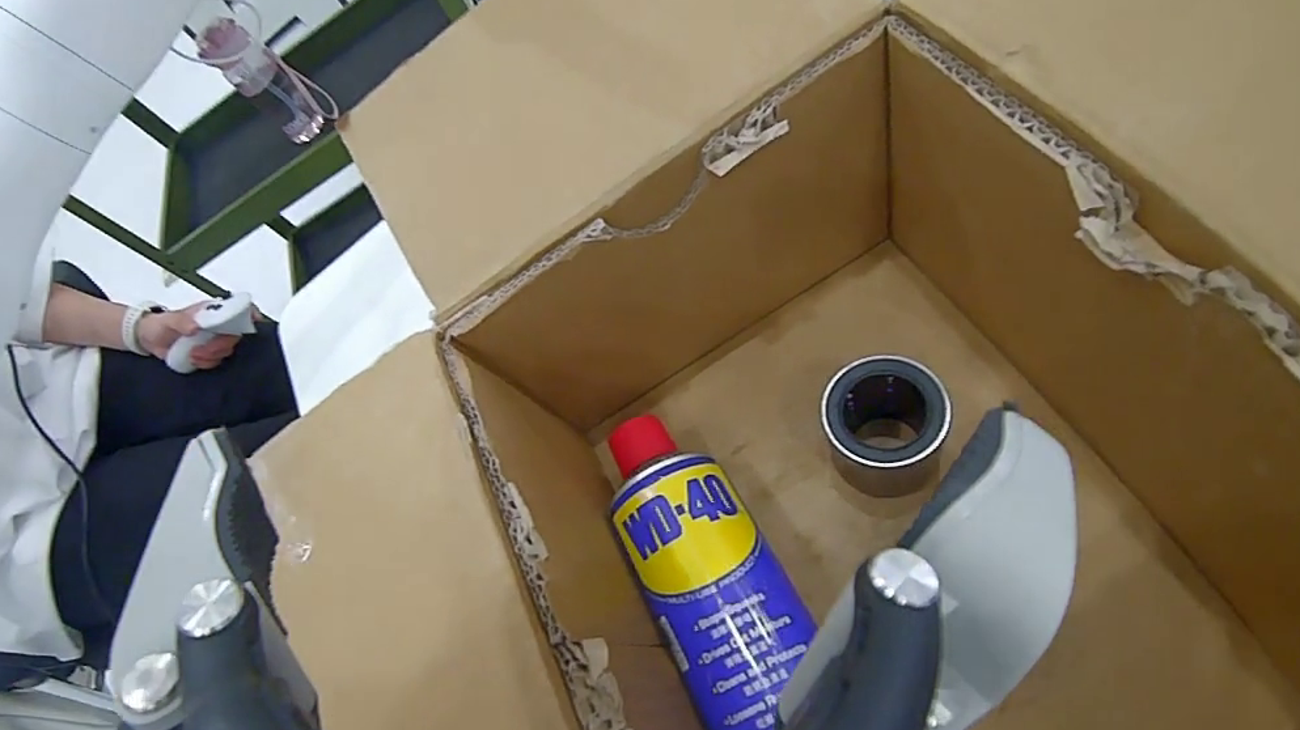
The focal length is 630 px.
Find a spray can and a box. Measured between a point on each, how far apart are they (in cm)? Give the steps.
Spray can: at (703, 576), depth ≈ 27.8 cm
Box: at (1074, 117), depth ≈ 18.9 cm
Gap across the image ≈ 20.0 cm
Depth gap = 27.8 - 18.9 = 8.9 cm
Total distance = √(gap across the image² + depth gap²) = √(20.0² + 8.9²) = 21.9 cm
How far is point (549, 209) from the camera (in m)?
0.27
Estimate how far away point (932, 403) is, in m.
0.26
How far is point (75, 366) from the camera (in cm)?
66.9
